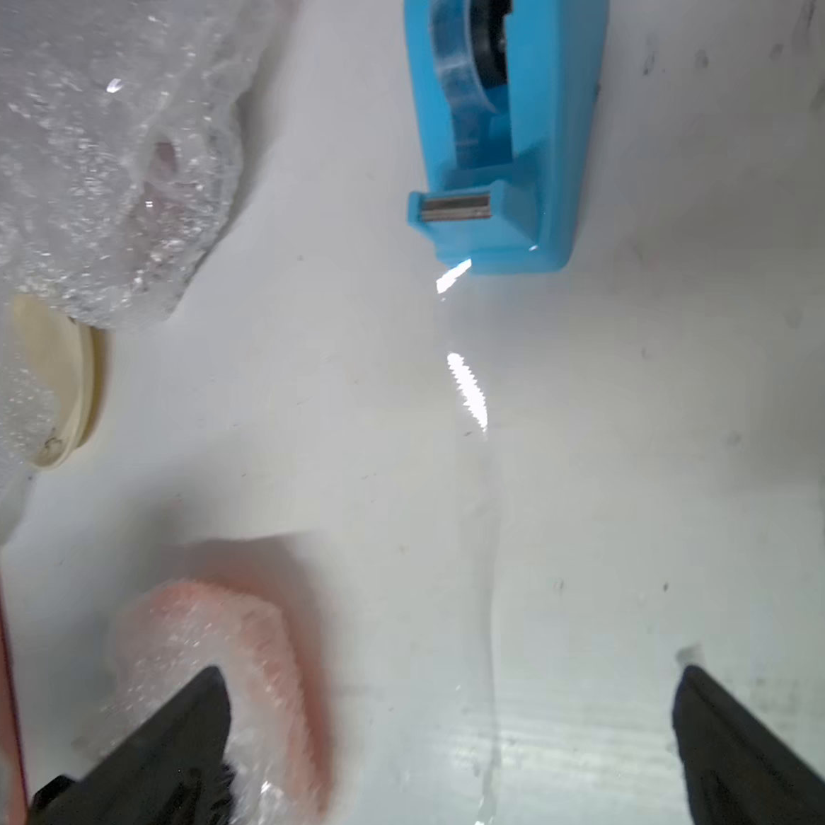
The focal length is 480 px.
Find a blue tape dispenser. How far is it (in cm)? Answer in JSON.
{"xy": [505, 63], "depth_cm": 14.8}
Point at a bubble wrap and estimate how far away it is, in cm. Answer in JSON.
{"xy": [90, 189], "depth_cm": 24.1}
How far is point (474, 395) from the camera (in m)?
0.192
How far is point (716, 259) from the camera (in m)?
0.148
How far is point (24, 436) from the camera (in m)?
0.380
